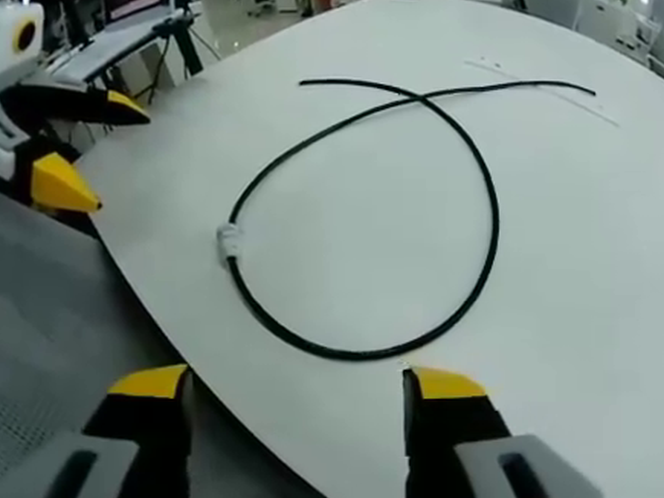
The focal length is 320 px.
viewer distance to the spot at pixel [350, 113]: 0.375 m
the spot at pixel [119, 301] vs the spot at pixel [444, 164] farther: the spot at pixel [444, 164]
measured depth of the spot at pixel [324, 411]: 0.189 m
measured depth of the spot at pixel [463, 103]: 0.369 m
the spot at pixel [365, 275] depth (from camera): 0.244 m
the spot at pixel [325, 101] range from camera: 0.401 m
